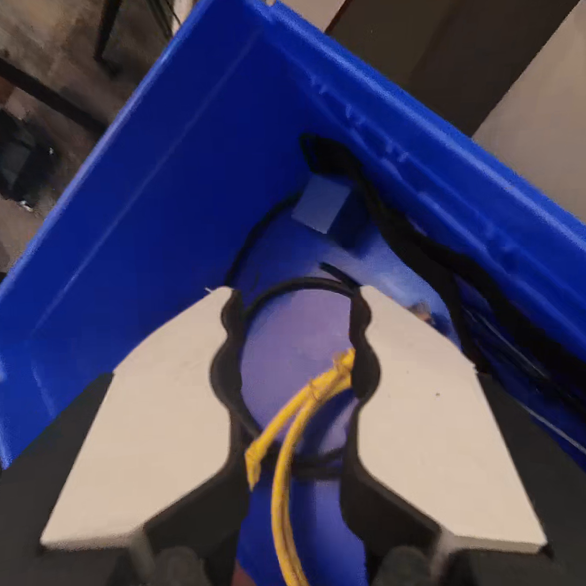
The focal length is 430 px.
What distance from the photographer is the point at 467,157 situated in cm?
11.2

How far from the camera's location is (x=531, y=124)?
0.204 metres

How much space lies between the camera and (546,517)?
6.2 cm

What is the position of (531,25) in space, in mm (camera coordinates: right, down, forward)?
(113, -124, 214)

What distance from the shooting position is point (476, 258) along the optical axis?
16.4 centimetres

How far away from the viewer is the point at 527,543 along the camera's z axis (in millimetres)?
58

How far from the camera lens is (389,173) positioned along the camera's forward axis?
0.590ft

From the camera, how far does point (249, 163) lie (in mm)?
234

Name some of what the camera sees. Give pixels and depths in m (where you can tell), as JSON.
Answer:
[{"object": "blue bin", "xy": [143, 214], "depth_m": 0.223}, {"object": "yellow cable", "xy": [297, 427]}]

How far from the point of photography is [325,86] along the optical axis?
169 millimetres
